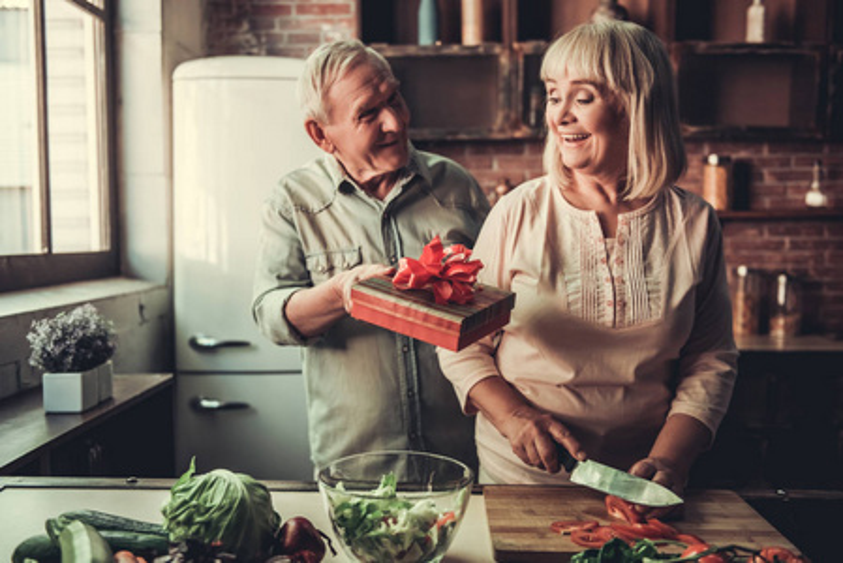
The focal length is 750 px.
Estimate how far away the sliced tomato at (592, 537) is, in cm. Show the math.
Opposite edges: (570, 540), (614, 535)
Real size ≈ 6.2 cm
Size in pixels = sqrt((614 - 570)^2 + (540 - 535)^2) = 44 px
Distance from the camera = focal length * real size / size in pixels = 750 * 6.2 / 44 = 105.7 cm
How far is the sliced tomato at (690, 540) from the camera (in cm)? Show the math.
Opposite edges: (678, 539), (704, 542)
Real size ≈ 3.7 cm
Size in pixels = sqrt((704 - 678)^2 + (542 - 539)^2) = 26 px
Distance from the camera = focal length * real size / size in pixels = 750 * 3.7 / 26 = 106.7 cm
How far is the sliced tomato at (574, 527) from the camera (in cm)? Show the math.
Opposite edges: (550, 528), (600, 524)
Real size ≈ 7.2 cm
Size in pixels = sqrt((600 - 550)^2 + (528 - 524)^2) = 50 px
Distance from the camera = focal length * real size / size in pixels = 750 * 7.2 / 50 = 108.0 cm
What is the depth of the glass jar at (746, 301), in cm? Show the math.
Opposite edges: (746, 265), (743, 337)
Real size ≈ 34.5 cm
Size in pixels = sqrt((746 - 743)^2 + (337 - 265)^2) = 72 px
Distance from the camera = focal length * real size / size in pixels = 750 * 34.5 / 72 = 359.4 cm
